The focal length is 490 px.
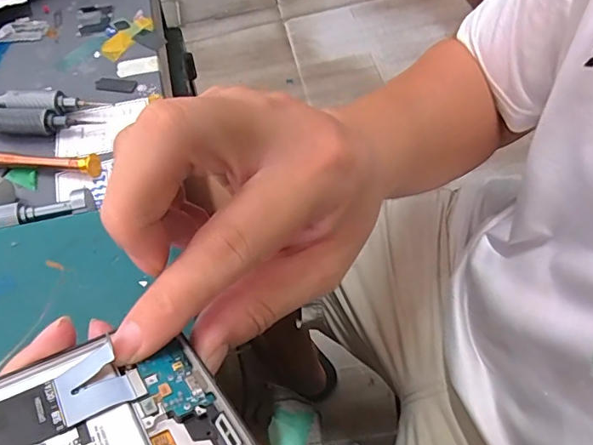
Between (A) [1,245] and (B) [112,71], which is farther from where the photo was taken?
(B) [112,71]

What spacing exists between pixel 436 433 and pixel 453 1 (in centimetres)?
127.3

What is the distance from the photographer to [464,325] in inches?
16.33

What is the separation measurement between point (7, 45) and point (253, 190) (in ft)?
0.952

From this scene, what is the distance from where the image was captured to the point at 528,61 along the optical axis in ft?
1.155

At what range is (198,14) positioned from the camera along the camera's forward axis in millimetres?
1542

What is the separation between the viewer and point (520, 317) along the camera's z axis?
34.6 cm

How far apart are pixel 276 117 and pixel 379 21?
139.1 centimetres

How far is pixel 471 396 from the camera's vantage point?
386mm

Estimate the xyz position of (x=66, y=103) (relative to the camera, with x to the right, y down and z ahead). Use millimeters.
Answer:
(-145, -74, 293)

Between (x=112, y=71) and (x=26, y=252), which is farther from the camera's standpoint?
(x=112, y=71)

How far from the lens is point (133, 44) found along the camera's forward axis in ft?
1.101

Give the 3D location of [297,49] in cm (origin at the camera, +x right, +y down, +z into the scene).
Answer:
(-1.1, -47.6, 141.5)

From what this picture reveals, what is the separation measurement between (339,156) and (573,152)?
0.200 meters

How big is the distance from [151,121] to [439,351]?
376mm

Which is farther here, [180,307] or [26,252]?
[26,252]

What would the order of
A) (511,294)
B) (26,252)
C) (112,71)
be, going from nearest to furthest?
(26,252), (112,71), (511,294)

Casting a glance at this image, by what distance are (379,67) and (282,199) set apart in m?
1.271

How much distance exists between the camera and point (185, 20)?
152.4cm

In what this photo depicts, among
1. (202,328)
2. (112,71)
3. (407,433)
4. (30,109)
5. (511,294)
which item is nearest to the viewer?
(202,328)

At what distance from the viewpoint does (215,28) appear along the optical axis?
149.5 cm

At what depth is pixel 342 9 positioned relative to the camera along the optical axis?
4.928 ft

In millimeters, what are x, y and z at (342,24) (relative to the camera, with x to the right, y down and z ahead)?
(114, -554, 1463)
